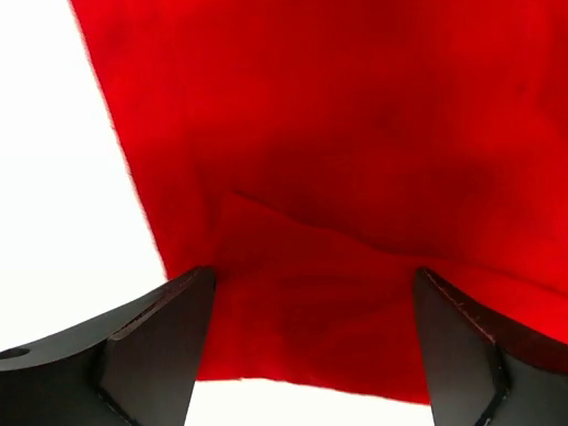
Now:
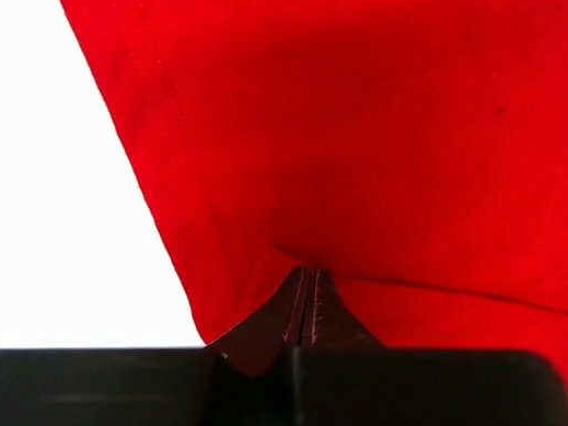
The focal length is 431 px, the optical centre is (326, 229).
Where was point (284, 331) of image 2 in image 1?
on the gripper
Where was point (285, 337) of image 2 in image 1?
on the gripper
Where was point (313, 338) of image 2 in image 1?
on the gripper
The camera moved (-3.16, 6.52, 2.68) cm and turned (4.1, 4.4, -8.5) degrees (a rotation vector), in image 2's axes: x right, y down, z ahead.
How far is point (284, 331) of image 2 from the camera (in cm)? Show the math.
Same point in image 1: it moves with the camera, so can't triangulate
Estimated depth ≈ 8.9 cm
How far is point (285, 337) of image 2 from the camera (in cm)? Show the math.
Same point in image 1: it moves with the camera, so can't triangulate
Estimated depth ≈ 8.5 cm
